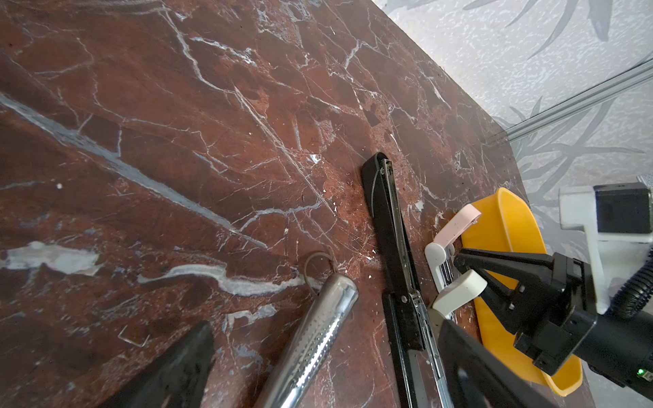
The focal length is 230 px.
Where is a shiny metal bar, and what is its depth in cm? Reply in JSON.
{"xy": [307, 350], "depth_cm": 14.4}
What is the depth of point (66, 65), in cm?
13.8
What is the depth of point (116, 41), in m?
0.157
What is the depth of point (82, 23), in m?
0.149
